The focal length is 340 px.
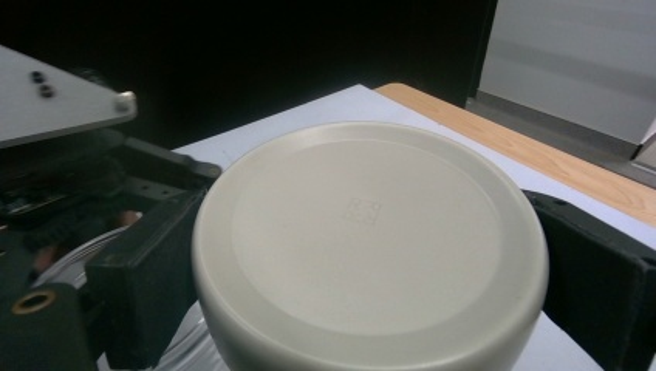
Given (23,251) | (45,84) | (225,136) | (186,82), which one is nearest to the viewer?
(45,84)

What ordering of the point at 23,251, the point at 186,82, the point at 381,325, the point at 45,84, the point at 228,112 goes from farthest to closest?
1. the point at 228,112
2. the point at 186,82
3. the point at 23,251
4. the point at 45,84
5. the point at 381,325

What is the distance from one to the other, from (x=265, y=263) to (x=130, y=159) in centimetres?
13.3

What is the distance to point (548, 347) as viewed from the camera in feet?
0.85

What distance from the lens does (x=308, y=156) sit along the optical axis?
0.300 ft

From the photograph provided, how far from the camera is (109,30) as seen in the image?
58.8cm

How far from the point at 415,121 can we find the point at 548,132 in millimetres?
1393

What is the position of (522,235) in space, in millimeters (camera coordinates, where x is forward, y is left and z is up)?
(72, -42, -11)

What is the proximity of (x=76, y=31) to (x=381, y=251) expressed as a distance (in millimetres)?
708

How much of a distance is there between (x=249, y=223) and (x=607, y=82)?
1.80m

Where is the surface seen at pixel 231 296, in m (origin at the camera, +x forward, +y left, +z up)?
(0.064, 0.018, -0.021)

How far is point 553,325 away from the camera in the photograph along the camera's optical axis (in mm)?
271

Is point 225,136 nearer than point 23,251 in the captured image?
No

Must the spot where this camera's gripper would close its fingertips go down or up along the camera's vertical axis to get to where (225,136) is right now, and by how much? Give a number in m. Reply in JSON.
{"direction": "up", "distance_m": 0.082}

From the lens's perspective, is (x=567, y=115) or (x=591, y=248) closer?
(x=591, y=248)

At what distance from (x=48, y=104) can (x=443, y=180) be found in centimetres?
13.3

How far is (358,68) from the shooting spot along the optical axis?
3.387ft

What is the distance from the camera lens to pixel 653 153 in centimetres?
134.8

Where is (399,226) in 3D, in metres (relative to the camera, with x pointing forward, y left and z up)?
(0.076, -0.016, -0.009)

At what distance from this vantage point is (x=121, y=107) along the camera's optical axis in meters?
0.12

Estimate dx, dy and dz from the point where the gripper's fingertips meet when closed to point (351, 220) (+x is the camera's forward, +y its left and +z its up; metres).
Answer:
(-0.035, 0.003, -0.002)

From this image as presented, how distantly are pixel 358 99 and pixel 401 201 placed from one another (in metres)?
0.55

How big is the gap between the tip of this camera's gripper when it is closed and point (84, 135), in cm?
11.3

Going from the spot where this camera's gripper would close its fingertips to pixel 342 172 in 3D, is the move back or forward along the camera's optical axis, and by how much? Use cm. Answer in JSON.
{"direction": "back", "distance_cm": 2.5}

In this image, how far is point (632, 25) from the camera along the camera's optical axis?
1.24 metres

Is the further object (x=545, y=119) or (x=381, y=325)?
(x=545, y=119)

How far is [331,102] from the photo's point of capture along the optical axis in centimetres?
60.1
